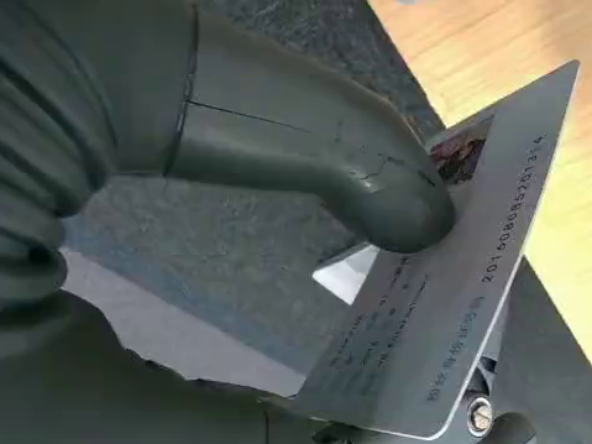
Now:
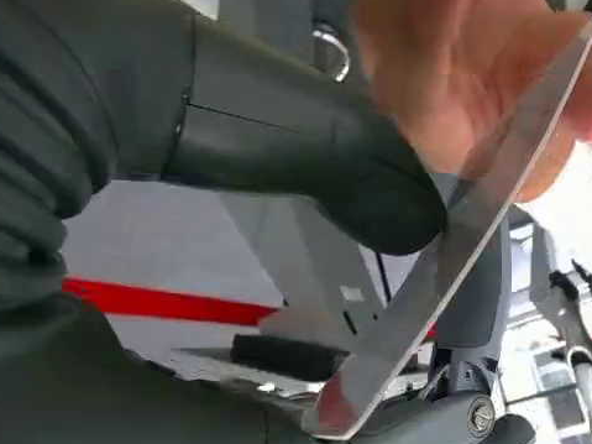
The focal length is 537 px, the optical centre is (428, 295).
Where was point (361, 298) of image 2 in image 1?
out of view
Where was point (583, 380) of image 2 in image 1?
out of view
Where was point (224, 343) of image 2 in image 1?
out of view
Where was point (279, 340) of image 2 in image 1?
out of view
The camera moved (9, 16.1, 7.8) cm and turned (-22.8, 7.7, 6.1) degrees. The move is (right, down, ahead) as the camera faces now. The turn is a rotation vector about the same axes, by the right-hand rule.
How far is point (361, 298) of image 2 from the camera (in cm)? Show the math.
Match in image 1: out of view, so can't triangulate
Estimated depth: about 105.1 cm
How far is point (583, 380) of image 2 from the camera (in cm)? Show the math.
Match in image 1: out of view, so can't triangulate
Estimated depth: about 187.6 cm
